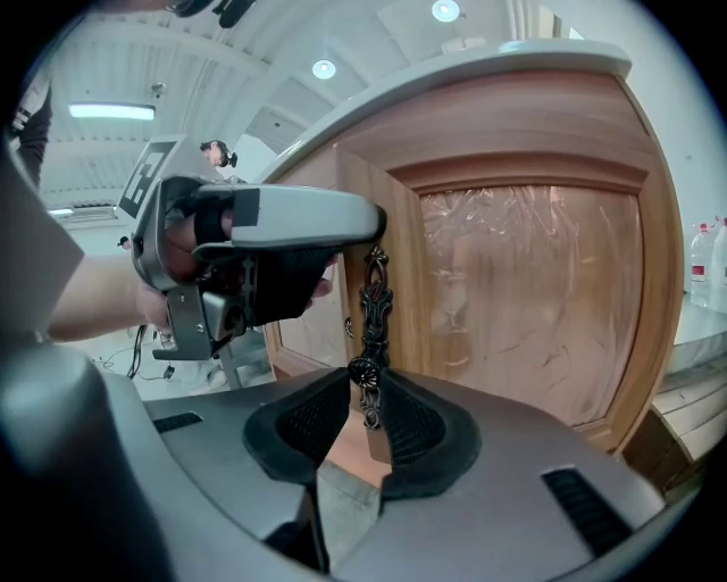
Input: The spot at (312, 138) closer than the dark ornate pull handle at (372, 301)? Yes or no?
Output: No
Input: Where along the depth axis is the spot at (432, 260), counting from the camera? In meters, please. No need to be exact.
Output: 0.14 meters or so.
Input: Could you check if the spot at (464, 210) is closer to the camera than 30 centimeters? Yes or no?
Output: Yes
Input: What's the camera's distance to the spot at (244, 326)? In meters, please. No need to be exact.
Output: It's about 0.12 meters away.
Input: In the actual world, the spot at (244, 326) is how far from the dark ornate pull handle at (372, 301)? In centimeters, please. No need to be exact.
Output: The distance is about 10 centimeters.
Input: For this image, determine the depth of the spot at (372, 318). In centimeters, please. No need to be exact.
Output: Approximately 11 centimeters.
